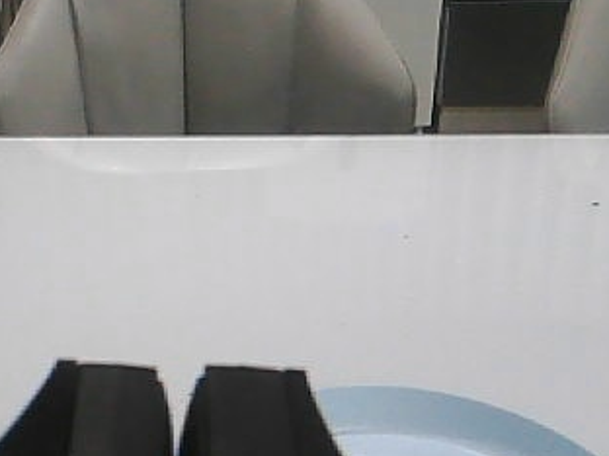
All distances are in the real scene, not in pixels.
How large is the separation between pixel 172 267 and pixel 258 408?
52.9cm

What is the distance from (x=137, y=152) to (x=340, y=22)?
1.196 feet

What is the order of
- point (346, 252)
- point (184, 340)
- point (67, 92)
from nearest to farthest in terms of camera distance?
point (184, 340) < point (346, 252) < point (67, 92)

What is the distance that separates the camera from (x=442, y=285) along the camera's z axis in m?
0.615

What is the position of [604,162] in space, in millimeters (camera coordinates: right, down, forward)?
(250, -56, 854)

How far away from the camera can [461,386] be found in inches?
19.79

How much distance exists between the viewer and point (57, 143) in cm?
87.9

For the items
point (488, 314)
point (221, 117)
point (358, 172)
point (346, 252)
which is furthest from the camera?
point (221, 117)

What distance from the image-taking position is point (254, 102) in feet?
3.783

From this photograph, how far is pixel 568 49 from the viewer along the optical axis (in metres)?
1.047

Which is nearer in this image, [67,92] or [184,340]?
[184,340]

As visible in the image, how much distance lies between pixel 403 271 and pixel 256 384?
0.528m

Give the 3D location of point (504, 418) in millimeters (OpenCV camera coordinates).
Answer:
(89, 85, 447)

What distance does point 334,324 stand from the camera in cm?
55.9

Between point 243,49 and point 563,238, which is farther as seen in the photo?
point 243,49

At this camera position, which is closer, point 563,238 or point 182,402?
point 182,402

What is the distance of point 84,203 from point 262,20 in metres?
0.484

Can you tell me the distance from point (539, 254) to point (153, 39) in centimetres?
63.2

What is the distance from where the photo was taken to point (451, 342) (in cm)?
54.6

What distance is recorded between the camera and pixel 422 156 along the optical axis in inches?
33.91

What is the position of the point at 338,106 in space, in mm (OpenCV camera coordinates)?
(39, -140, 1112)

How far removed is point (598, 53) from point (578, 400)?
24.99 inches

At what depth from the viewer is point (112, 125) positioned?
44.29 inches
